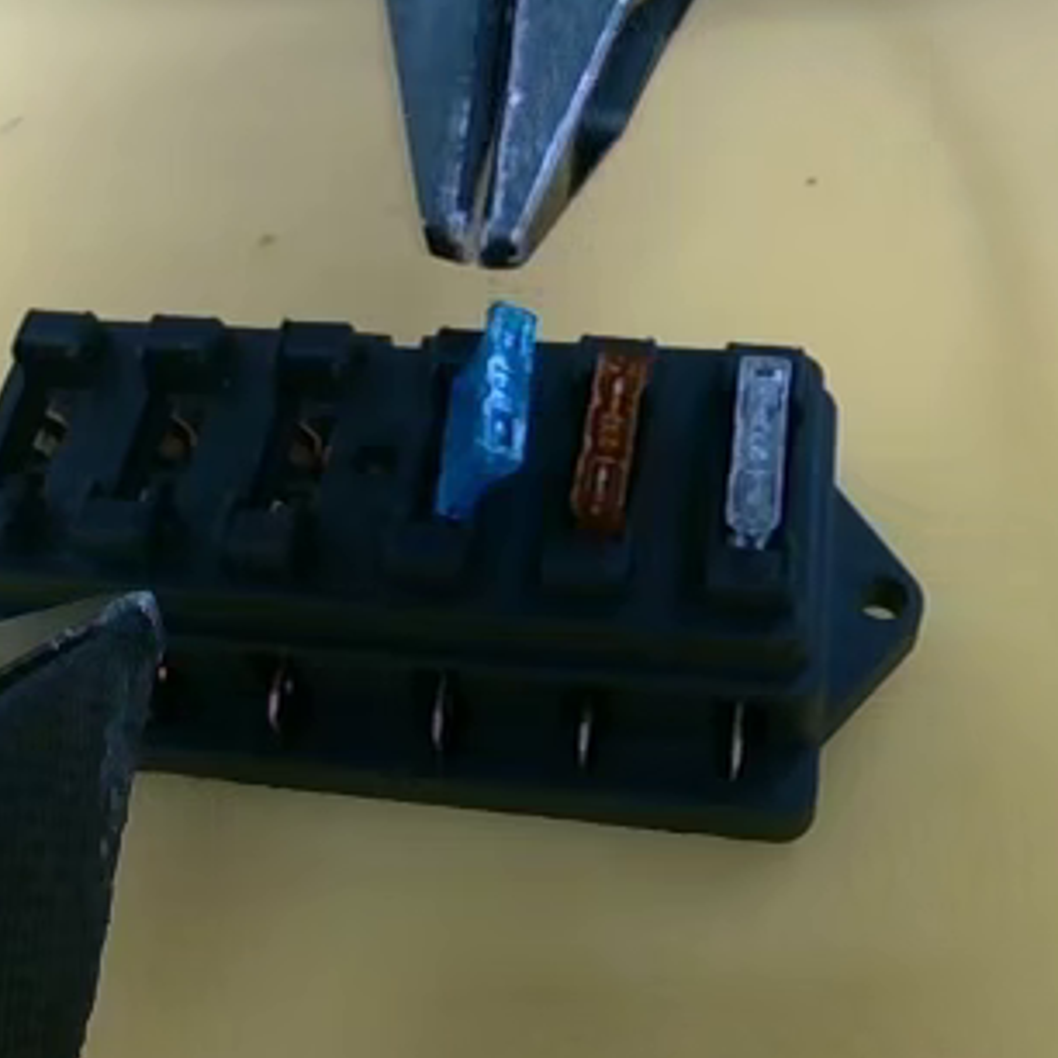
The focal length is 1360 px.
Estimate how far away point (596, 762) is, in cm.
13.1
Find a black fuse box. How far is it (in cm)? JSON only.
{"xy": [513, 658], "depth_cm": 12.6}
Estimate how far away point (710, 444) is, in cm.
13.0
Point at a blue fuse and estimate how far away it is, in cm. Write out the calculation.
Position in the image: (482, 440)
Edges: (475, 510), (504, 305)
Size in pixels = sqrt((504 - 475)**2 + (510 - 305)**2) = 207 px
Actual size ~ 2.0 cm
Distance from the camera = focal length * actual size / size in pixels = 1360 * 2.0 / 207 = 13.1 cm
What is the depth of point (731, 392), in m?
0.130
